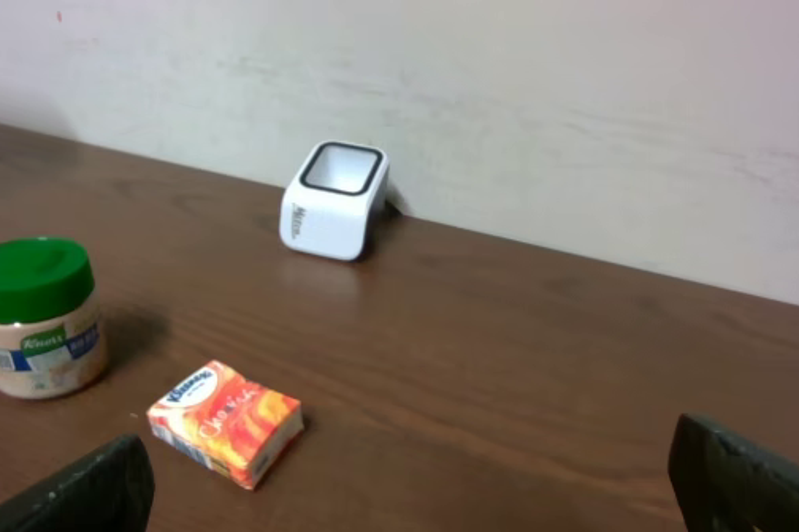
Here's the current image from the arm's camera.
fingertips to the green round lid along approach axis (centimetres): 19
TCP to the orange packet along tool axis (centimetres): 15
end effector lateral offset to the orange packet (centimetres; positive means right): -10
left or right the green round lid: left
